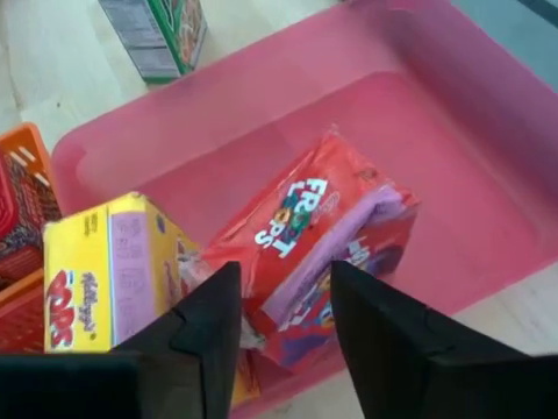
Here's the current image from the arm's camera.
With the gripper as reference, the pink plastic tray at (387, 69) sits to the right.
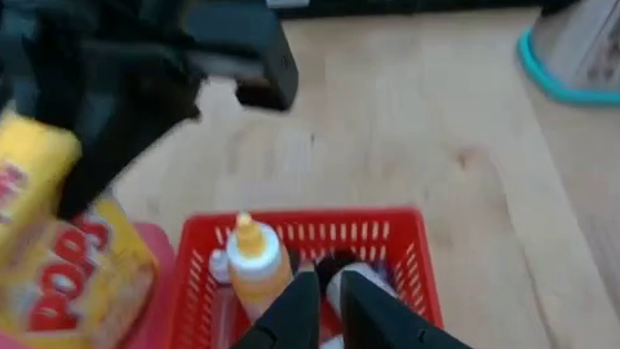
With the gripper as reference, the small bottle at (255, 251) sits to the left.
